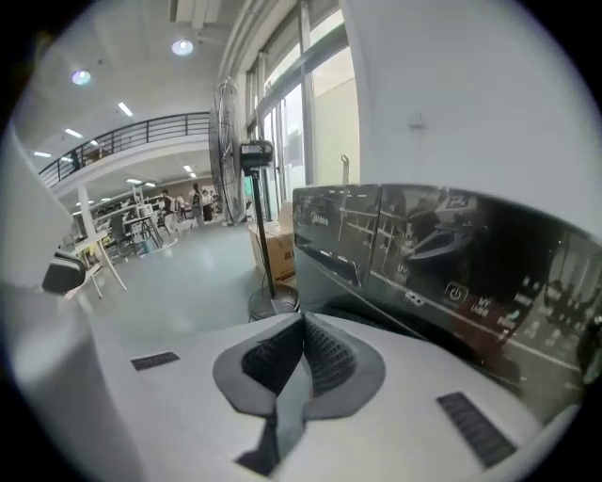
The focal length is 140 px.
### Please tell me the depth of the point at column 285, row 120 as seen from the camera.
1.9 m

### Compute the depth of the point at column 297, row 120 in camera coordinates.
1.7 m

### Measured from the camera, is the point at column 246, row 268 farther than the point at column 286, row 151? Yes or no?
No

